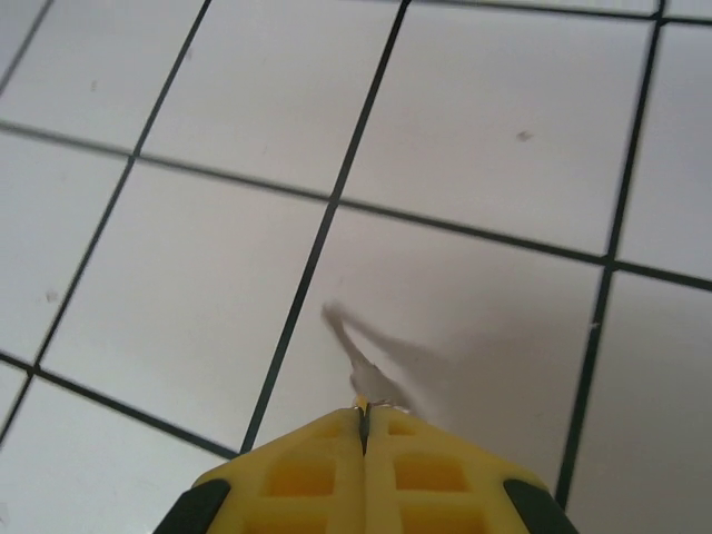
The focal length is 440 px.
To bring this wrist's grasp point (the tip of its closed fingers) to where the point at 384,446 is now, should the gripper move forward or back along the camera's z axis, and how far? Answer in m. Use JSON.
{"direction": "back", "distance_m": 0.020}

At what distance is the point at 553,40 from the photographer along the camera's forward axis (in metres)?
0.172

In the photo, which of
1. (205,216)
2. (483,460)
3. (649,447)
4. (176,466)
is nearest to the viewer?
(483,460)

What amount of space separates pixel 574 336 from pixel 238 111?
0.529 ft

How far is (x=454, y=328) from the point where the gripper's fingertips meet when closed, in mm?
66

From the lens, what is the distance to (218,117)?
195 mm

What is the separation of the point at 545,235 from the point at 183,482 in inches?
6.02

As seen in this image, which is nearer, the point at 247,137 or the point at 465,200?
the point at 465,200

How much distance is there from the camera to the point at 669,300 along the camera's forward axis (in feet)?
0.452

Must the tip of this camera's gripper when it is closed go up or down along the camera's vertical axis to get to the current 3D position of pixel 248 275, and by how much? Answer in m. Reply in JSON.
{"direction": "up", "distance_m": 0.033}

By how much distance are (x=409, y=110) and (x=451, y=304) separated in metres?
0.080

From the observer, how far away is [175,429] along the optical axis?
158 mm

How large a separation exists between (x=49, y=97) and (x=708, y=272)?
29.3cm

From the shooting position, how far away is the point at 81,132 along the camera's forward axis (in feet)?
0.685

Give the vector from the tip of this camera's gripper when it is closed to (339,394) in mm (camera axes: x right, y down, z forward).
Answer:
(-7, 8, 57)

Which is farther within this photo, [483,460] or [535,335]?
[535,335]

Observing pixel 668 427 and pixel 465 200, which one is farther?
pixel 465 200

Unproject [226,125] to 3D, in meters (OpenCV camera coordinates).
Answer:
(-0.057, -0.064, 0.192)

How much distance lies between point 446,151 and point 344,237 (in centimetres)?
5.1

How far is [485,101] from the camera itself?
17.0 centimetres

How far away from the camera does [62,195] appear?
0.200 m

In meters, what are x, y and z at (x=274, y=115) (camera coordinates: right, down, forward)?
(-0.035, -0.067, 0.189)

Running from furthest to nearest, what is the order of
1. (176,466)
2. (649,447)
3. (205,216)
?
(205,216), (176,466), (649,447)

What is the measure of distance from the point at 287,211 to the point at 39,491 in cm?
14.0

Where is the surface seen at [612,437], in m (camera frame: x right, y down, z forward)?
(0.077, 0.050, 0.131)

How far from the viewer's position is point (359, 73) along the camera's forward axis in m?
0.186

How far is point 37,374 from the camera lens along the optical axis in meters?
0.177
